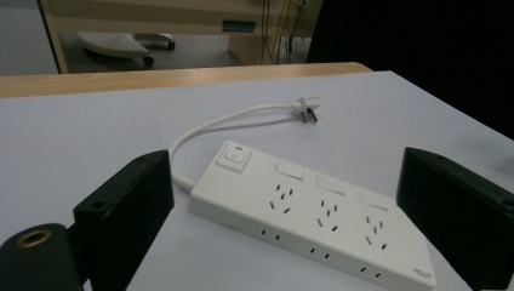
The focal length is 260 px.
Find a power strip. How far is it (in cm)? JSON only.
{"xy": [315, 215], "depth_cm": 23.4}
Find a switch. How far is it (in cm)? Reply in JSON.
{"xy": [234, 158], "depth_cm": 26.5}
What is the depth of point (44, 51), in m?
1.062
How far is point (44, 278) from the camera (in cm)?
4.8
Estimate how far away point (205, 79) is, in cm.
46.3
